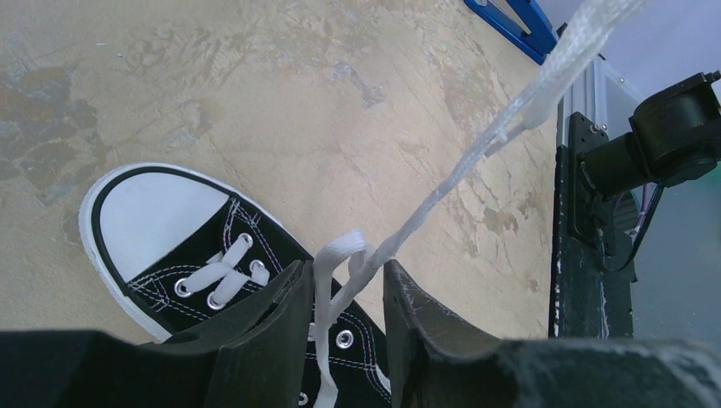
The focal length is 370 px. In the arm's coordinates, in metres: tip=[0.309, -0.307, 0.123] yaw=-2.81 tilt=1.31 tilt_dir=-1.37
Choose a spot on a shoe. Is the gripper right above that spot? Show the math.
Shoe: at (189, 248)
Where the gripper would land: (281, 311)
Gap right in the picture ≈ -0.061 m
Gap up in the picture ≈ 0.021 m
Picture right, in the arm's axes = (cos(yaw), sin(yaw)) = (cos(-2.81), sin(-2.81)) = (-0.946, -0.326)
Picture up, in the arm's axes = (-sin(yaw), cos(yaw)) = (0.326, -0.946)
Move = gap right × picture right + gap up × picture up = -0.061 × (-0.946, -0.326) + 0.021 × (0.326, -0.946) = (0.065, 0.000) m
New position = tip + move = (0.309, -0.307) + (0.065, 0.000) = (0.374, -0.307) m
Length of the move = √(0.065² + 0.000²) = 0.065 m
Lined up (within 0.02 m)? 0.065 ≥ 0.02, so no
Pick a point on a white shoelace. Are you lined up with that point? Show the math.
White shoelace: at (218, 271)
Where the gripper would land: (281, 311)
Gap right in the picture ≈ -0.045 m
Gap up in the picture ≈ 0.009 m
Picture right, in the arm's axes = (cos(yaw), sin(yaw)) = (cos(-2.81), sin(-2.81)) = (-0.946, -0.326)
Picture up, in the arm's axes = (-sin(yaw), cos(yaw)) = (0.326, -0.946)
Move = gap right × picture right + gap up × picture up = -0.045 × (-0.946, -0.326) + 0.009 × (0.326, -0.946) = (0.046, 0.006) m
New position = tip + move = (0.309, -0.307) + (0.046, 0.006) = (0.355, -0.301) m
Length of the move = √(0.046² + 0.006²) = 0.046 m
Lined up (within 0.02 m)? 0.046 ≥ 0.02, so no
